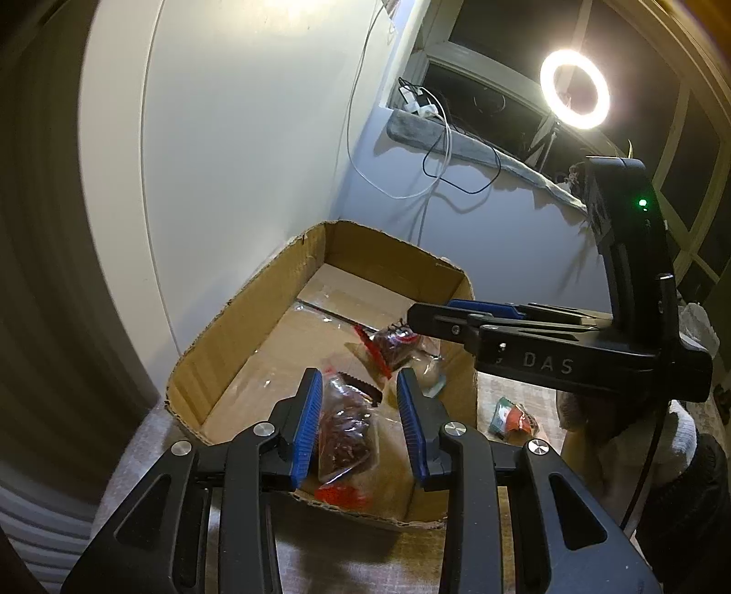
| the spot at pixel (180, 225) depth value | 15.1cm |
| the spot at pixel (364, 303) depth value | 29.9cm |
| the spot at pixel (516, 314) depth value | 16.5cm |
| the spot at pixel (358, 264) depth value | 32.7cm |
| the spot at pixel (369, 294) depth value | 31.3cm |
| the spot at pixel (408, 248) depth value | 30.1cm |
